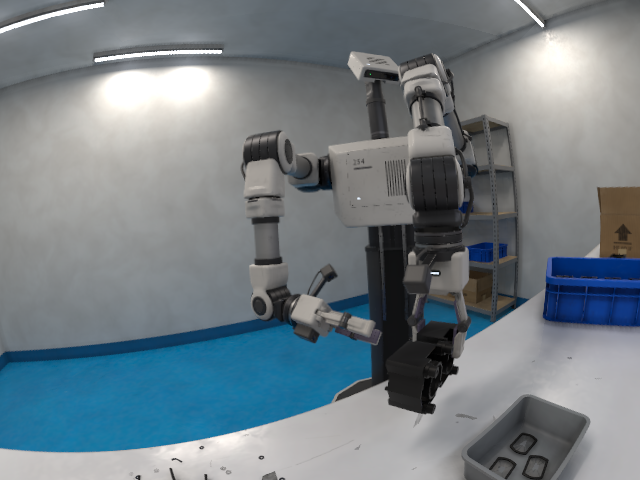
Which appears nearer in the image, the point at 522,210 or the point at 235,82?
the point at 522,210

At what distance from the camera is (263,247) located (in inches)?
22.02

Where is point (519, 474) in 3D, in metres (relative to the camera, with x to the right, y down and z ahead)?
(0.239, 0.281, 0.211)

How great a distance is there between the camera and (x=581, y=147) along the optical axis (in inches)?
63.85

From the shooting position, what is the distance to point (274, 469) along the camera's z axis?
0.299 metres

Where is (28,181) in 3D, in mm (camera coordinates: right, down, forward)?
(-2594, -521, 1641)

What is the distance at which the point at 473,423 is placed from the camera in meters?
0.333

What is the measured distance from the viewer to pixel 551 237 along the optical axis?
201.7 cm

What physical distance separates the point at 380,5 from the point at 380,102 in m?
1.698

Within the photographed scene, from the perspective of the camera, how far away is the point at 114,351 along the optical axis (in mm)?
2073

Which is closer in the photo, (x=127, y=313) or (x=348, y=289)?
(x=127, y=313)

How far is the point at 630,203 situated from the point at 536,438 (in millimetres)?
1426

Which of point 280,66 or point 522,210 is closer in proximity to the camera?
point 522,210

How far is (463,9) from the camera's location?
1685mm

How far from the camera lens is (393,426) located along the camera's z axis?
0.368 metres

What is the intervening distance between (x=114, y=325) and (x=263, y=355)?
4.578 ft

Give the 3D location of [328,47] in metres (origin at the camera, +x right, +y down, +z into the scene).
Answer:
(0.083, -1.889, 2.445)

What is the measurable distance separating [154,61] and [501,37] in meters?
3.345

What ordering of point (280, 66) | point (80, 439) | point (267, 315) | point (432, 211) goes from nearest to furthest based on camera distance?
point (432, 211), point (267, 315), point (80, 439), point (280, 66)

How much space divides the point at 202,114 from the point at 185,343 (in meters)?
2.094

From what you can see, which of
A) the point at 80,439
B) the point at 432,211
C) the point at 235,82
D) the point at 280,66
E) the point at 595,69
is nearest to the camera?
the point at 432,211

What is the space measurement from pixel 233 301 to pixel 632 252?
2951 mm

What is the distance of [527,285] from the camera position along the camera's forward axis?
89.79 inches
